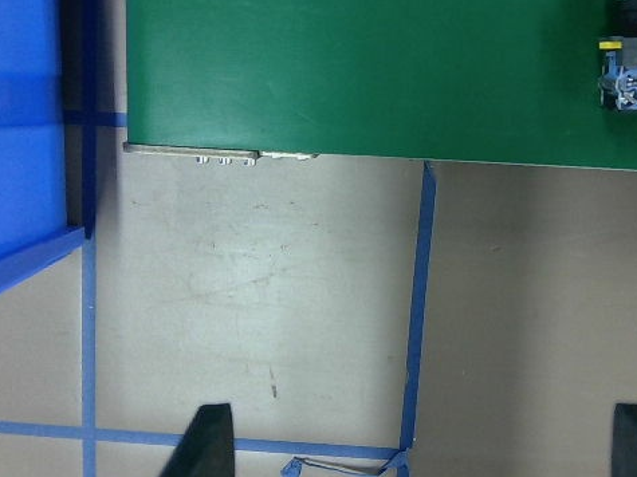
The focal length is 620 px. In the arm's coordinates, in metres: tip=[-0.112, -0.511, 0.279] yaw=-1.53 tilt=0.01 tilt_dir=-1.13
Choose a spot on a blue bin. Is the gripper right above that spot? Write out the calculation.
Blue bin: pixel (8, 231)
Going straight down, the gripper lands at: (397, 229)
Offset right in the picture ≈ -0.230 m
Offset up in the picture ≈ 0.018 m
Picture right, in the arm's axes = (cos(yaw), sin(yaw)) = (cos(-1.53), sin(-1.53)) = (0.041, -0.999)
Picture up, in the arm's axes = (-sin(yaw), cos(yaw)) = (0.999, 0.041)
Move = offset right × picture right + offset up × picture up = -0.230 × (0.041, -0.999) + 0.018 × (0.999, 0.041) = (0.009, 0.231) m
New position = tip + move = (-0.112, -0.511) + (0.009, 0.231) = (-0.103, -0.280) m
Distance to move = √(0.009² + 0.231²) = 0.231 m
Lined up (within 0.02 m)? 0.231 ≥ 0.02, so no
